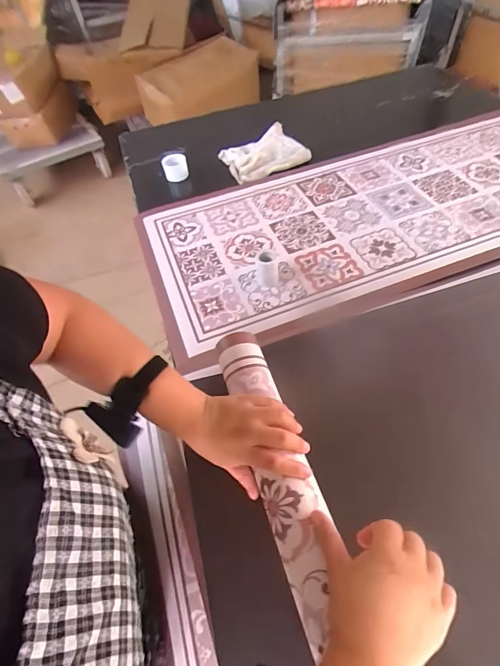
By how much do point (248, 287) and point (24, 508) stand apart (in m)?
0.552

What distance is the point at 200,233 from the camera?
81.3cm

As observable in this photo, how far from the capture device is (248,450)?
0.407 metres

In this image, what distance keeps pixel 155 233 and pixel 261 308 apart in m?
0.350

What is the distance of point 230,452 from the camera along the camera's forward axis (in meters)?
0.416

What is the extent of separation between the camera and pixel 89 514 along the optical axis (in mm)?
248

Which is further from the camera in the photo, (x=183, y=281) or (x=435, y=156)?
(x=435, y=156)

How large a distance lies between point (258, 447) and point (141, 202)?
0.933 metres

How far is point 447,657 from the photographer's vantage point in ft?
1.178

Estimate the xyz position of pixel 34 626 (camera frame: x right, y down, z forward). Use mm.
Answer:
(-113, 154, 186)

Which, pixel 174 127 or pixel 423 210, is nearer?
pixel 423 210

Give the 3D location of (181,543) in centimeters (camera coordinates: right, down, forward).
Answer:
(-8.5, 26.3, 44.1)

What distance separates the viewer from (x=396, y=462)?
623 mm

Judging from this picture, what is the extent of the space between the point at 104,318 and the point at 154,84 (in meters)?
2.493

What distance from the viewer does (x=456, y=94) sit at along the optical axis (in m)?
1.214

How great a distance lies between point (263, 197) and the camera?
88.7 cm

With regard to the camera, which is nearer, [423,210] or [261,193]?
[423,210]

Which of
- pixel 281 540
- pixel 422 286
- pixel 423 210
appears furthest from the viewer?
pixel 423 210

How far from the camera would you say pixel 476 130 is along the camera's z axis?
990 mm

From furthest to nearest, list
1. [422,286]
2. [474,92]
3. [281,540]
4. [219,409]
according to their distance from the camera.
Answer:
[474,92], [422,286], [219,409], [281,540]

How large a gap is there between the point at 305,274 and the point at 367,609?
55.1 centimetres

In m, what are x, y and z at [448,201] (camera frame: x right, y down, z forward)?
(0.455, -0.301, 0.814)

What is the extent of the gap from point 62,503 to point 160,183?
0.958 metres
